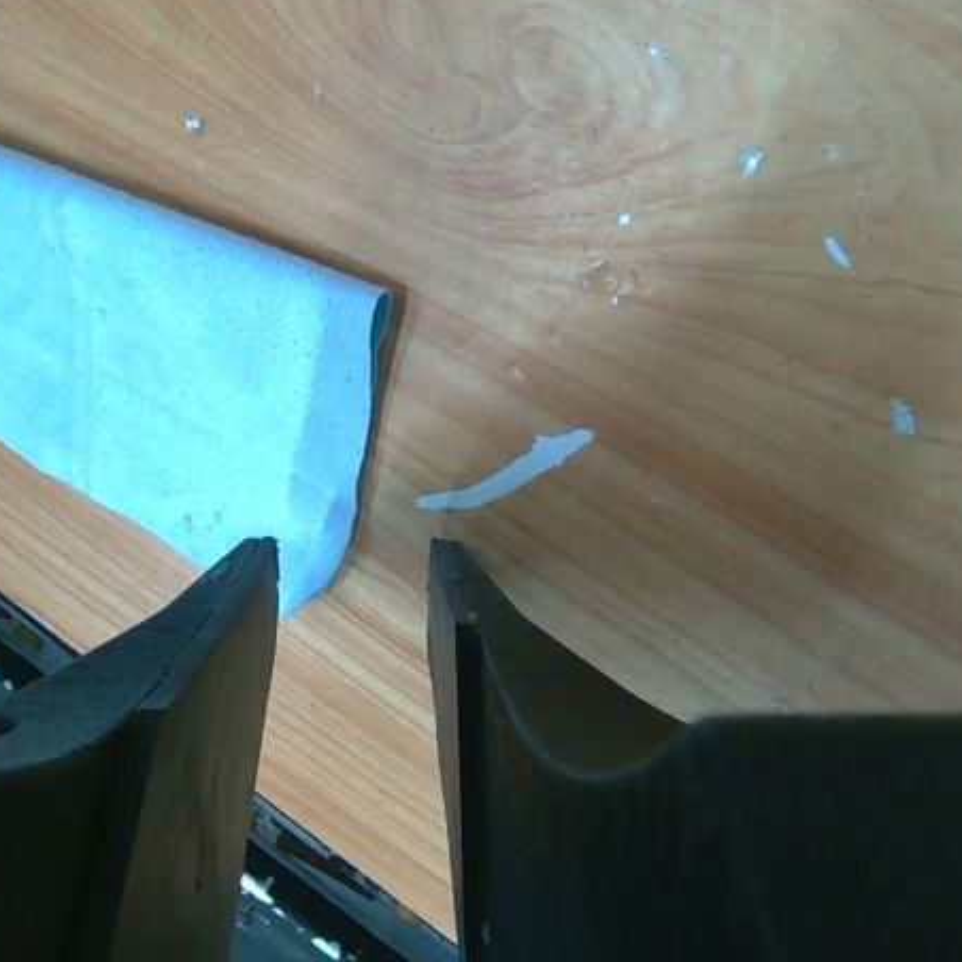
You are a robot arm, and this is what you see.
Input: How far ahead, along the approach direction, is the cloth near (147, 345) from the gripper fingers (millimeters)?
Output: 40 millimeters
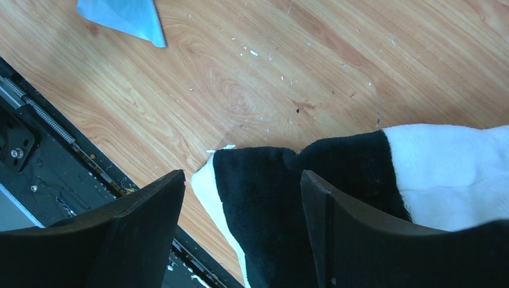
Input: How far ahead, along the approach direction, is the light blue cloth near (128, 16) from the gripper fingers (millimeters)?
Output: 212 millimeters
